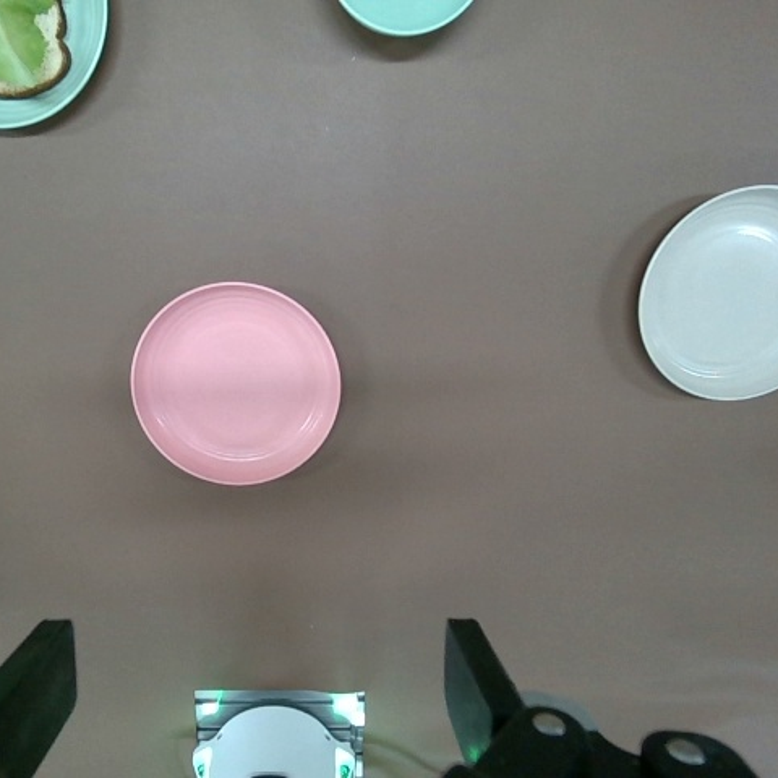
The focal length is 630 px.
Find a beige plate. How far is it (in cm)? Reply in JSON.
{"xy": [731, 292], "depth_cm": 58.4}
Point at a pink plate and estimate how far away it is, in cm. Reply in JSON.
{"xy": [237, 383], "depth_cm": 61.3}
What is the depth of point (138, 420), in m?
0.627
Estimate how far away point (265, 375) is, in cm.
61.0
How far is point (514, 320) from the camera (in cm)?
59.8
